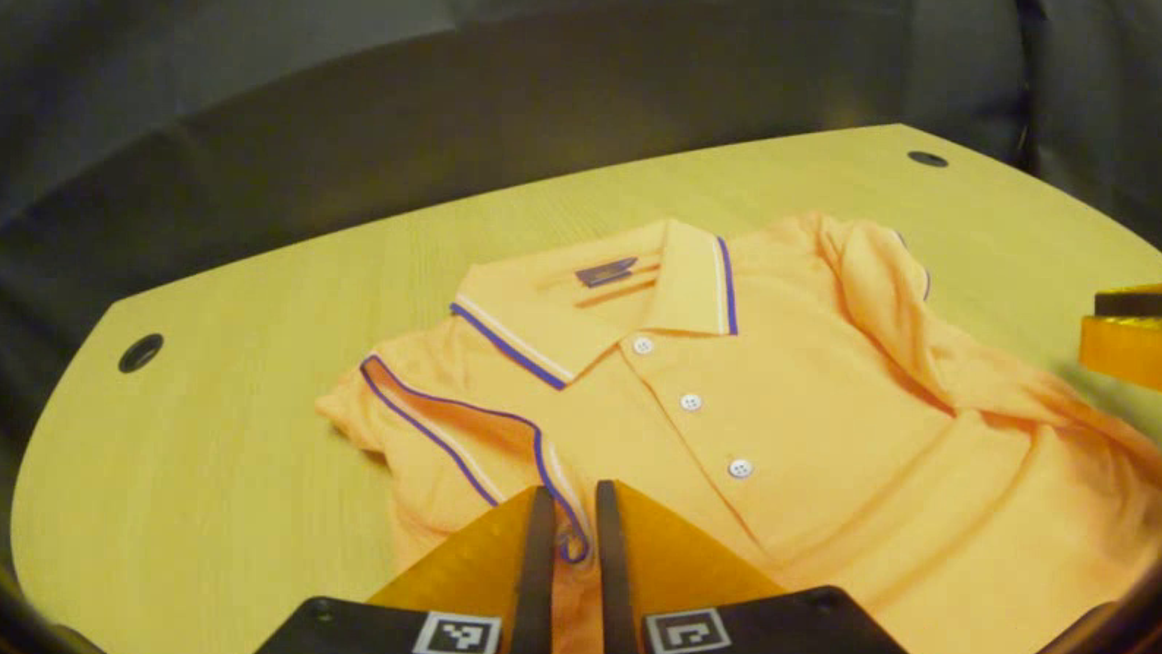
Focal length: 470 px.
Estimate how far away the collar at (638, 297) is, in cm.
29.7
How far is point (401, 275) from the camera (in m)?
0.368
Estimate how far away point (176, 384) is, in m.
0.258
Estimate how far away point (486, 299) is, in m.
0.306
